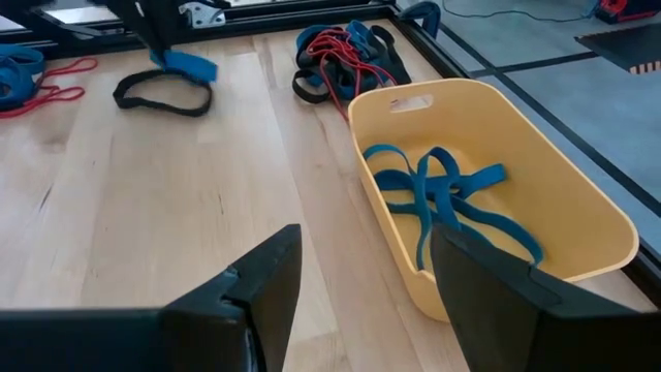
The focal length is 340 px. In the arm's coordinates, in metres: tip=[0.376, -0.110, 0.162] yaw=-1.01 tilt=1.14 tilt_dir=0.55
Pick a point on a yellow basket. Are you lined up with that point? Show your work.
Yellow basket: pixel (578, 207)
Spot straight below the gripper: below the picture
Gap right in the picture ≈ 0.173 m
Gap up in the picture ≈ 0.095 m
Picture right, in the arm's axes = (cos(yaw), sin(yaw)) = (cos(-1.01), sin(-1.01)) = (0.532, -0.847)
Picture up, in the arm's axes = (-sin(yaw), cos(yaw)) = (0.847, 0.532)
Move = gap right × picture right + gap up × picture up = 0.173 × (0.532, -0.847) + 0.095 × (0.847, 0.532) = (0.173, -0.096) m
Goal = tip + move = (0.376, -0.110) + (0.173, -0.096) = (0.549, -0.206) m
Distance to move = √(0.173² + (-0.096)²) = 0.198 m
Lined up (within 0.02 m)? 0.198 ≥ 0.02, so no
